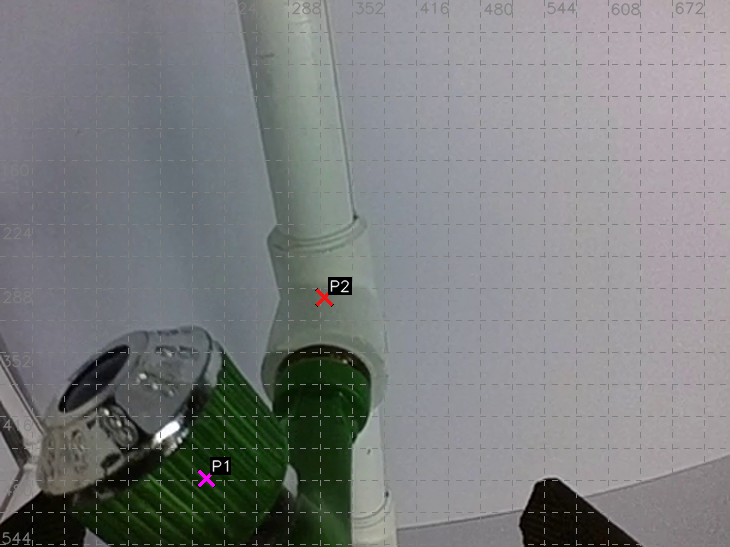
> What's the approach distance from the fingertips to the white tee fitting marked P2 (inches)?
2.9 inches
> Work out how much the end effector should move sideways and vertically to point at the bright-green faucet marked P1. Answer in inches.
Left 0.7 inches; up 0.9 inches
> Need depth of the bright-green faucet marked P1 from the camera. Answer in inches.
3.0 inches
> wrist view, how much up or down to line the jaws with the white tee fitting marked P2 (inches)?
Up 0.1 inches
